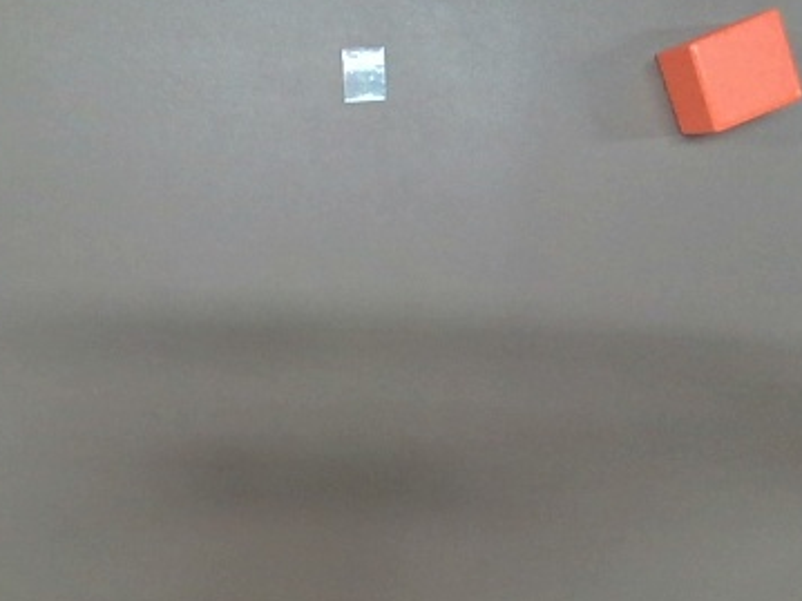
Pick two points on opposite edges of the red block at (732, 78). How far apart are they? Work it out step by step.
Actual size: about 4.9 cm
Opposite edges: (714, 33), (749, 120)
Apparent size = sqrt((749 - 714)^2 + (120 - 33)^2) = 94 px
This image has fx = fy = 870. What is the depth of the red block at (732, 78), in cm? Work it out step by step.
Distance = focal length * actual size / apparent size = 870 * 4.9 / 94 = 45.4 cm
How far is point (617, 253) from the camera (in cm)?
52.0
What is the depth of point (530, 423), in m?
0.54
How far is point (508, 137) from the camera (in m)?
0.51
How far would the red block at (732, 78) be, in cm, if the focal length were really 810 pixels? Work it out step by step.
Distance = focal length * actual size / apparent size = 810 * 4.9 / 94 = 42.2 cm
